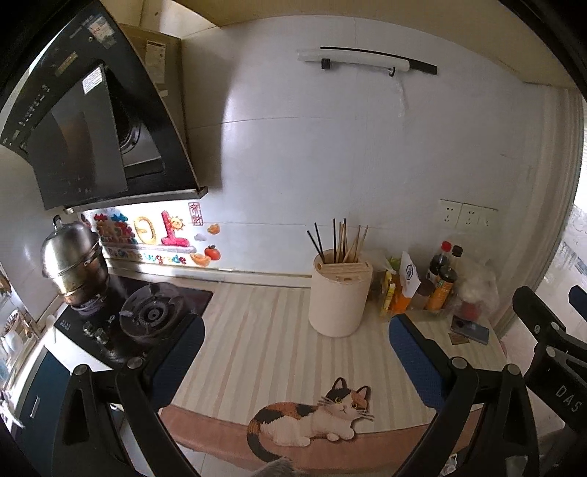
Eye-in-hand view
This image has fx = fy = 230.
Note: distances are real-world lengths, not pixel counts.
Going straight from pixel (212, 333) to pixel (108, 194) covers 45.2 centimeters.
The distance from the camera to pixel (302, 233) comes out to 62.0 centimeters.
The distance of pixel (232, 275) from pixel (482, 216) is about 83.0 centimeters.
The z-distance from the camera to pixel (482, 216) is 52.3 centimeters.
